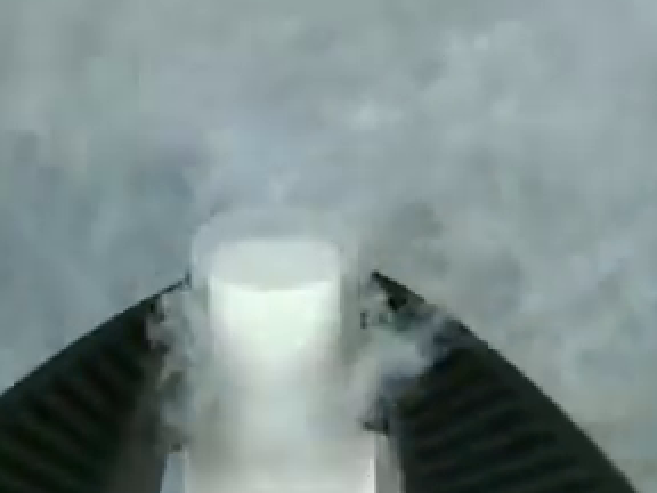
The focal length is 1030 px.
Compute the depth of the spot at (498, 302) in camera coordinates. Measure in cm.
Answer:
about 13.0cm
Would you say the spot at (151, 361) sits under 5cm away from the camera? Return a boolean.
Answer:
false
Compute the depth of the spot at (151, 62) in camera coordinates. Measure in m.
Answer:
about 0.117m
